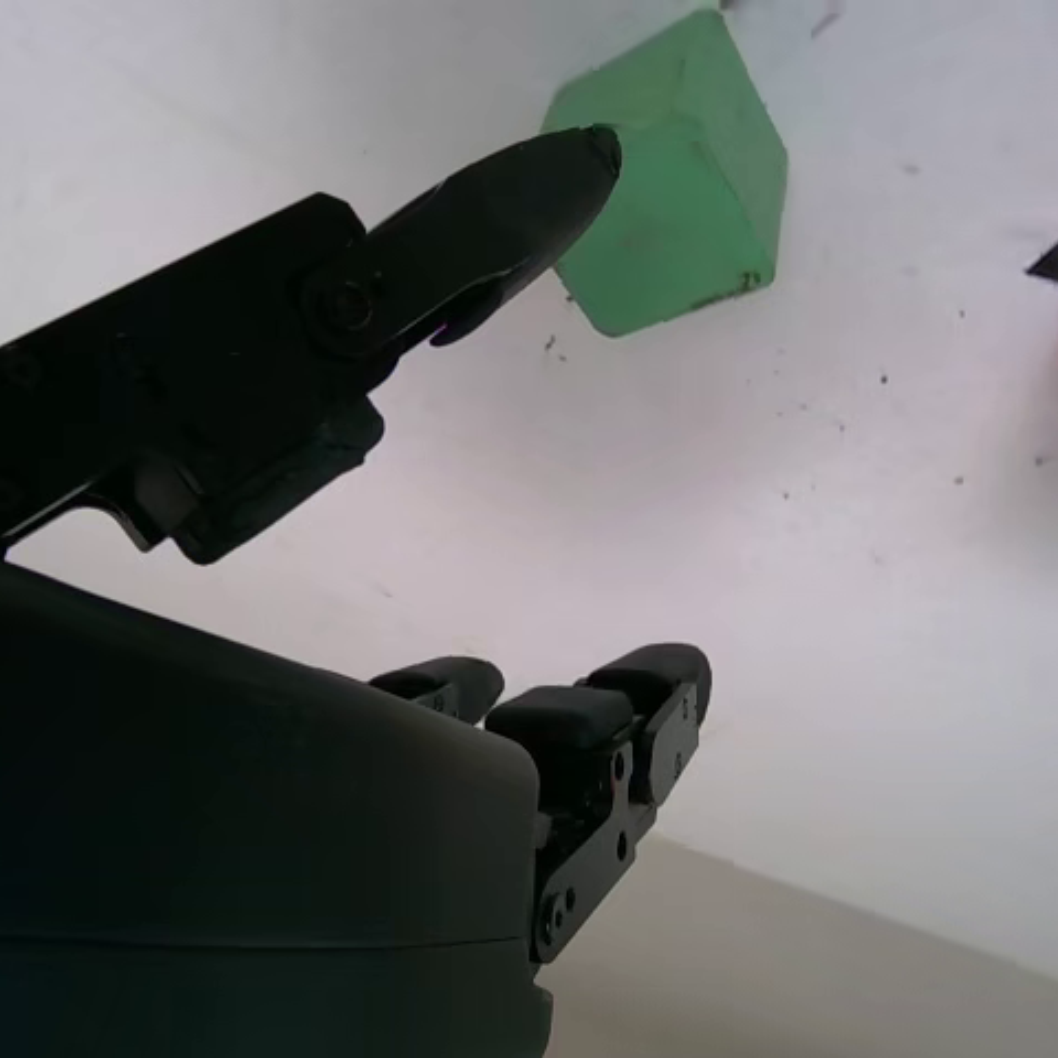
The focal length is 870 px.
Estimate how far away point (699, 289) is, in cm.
21.3
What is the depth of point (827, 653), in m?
0.412
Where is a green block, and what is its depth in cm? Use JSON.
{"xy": [684, 236], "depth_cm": 20.0}
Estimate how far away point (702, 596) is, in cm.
40.2
